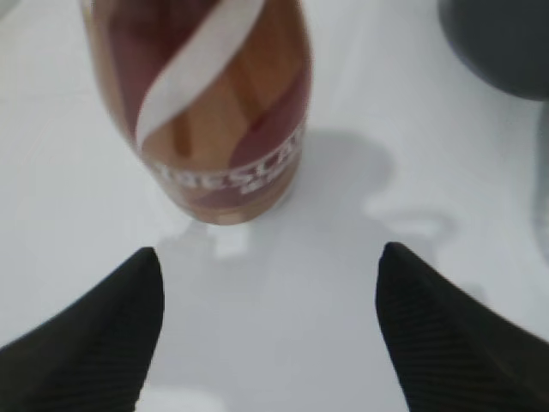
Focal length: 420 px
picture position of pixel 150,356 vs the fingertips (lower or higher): Lower.
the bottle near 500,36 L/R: Right.
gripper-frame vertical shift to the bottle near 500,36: Up: 59 mm.
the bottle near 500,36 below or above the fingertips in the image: Above.
